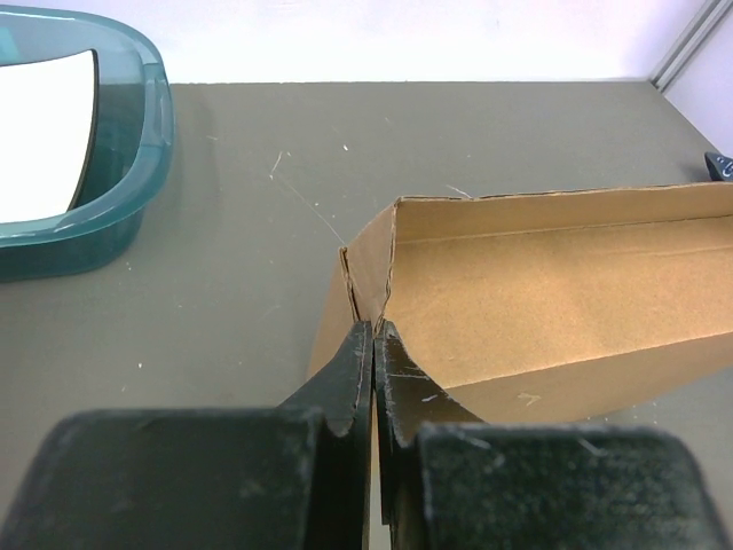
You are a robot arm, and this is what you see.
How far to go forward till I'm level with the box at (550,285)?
About 32 millimeters.

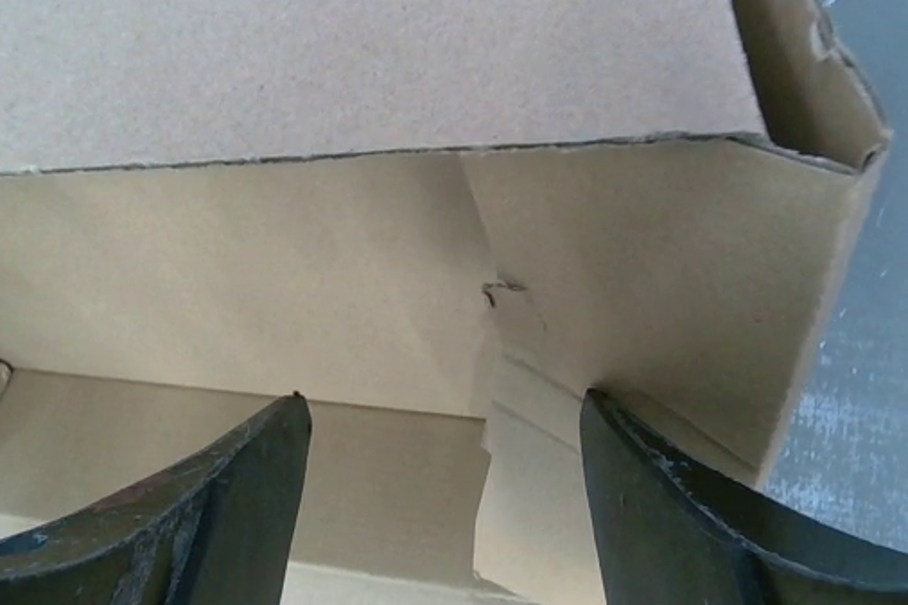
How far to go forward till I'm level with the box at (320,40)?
About 30 millimeters.

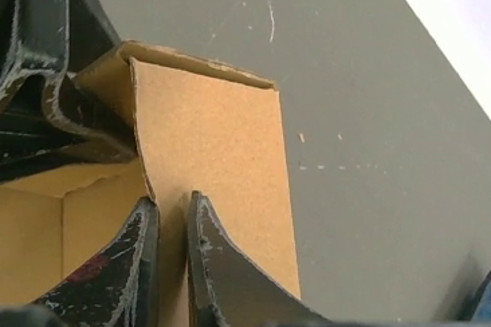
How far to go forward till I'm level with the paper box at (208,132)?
About 22 millimeters.

